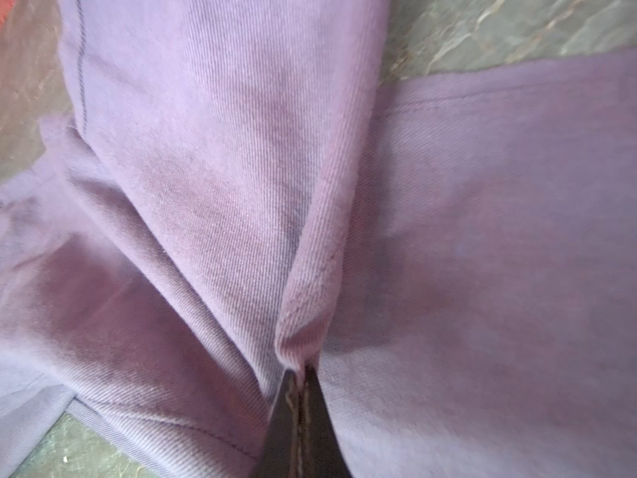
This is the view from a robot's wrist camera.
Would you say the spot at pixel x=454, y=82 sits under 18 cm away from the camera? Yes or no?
yes
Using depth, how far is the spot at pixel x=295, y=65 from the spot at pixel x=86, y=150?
It comes to 14.7 cm.
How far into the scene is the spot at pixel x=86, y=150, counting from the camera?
Approximately 16.1 cm.
